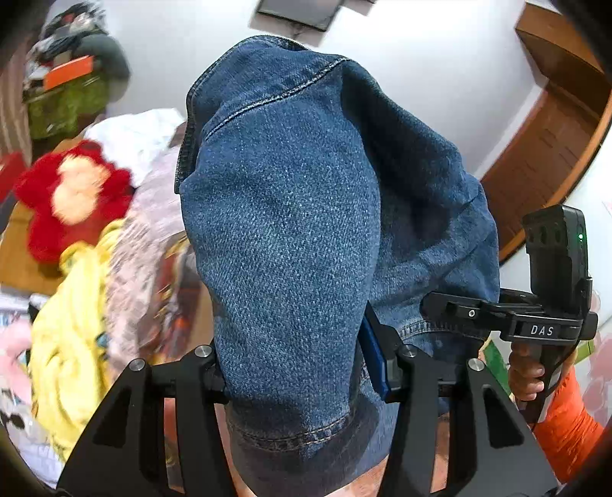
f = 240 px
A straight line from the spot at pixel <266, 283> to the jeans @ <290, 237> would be 15 millimeters long.
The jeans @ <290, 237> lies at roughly 70 millimeters from the camera.
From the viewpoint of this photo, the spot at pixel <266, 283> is 69 millimeters away.
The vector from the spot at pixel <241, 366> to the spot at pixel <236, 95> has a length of 102 millimeters.
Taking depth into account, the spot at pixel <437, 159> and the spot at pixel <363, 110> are 42 millimeters apart.
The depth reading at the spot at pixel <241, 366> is 65 millimeters.
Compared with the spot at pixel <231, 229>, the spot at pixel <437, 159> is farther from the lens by 24 millimeters.
